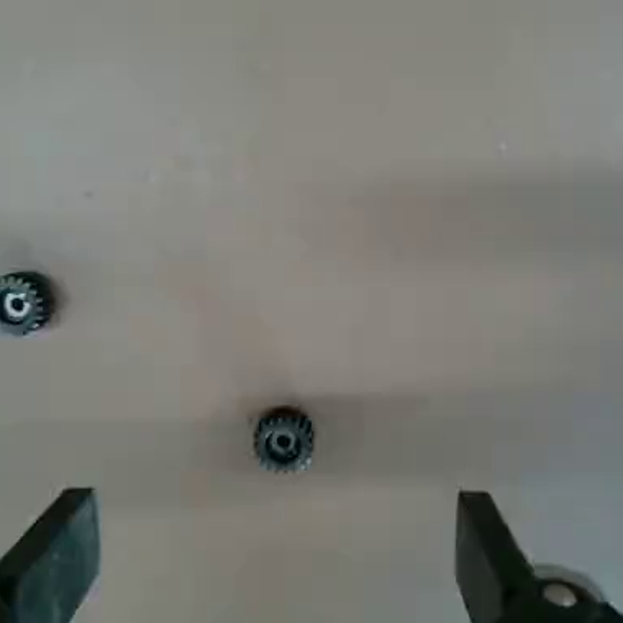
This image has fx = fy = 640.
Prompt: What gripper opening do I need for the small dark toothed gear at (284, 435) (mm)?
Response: About 21 mm.

